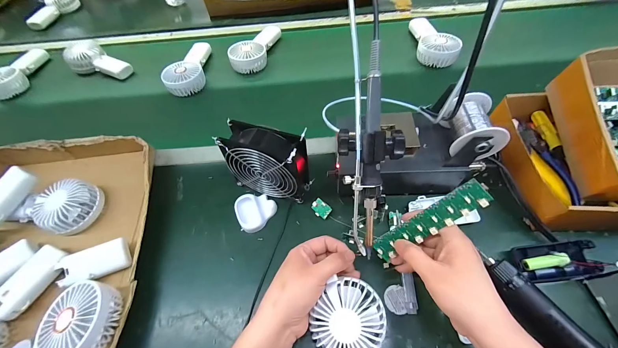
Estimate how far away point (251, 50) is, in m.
0.620
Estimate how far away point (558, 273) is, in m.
0.320
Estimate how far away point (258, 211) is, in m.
0.403
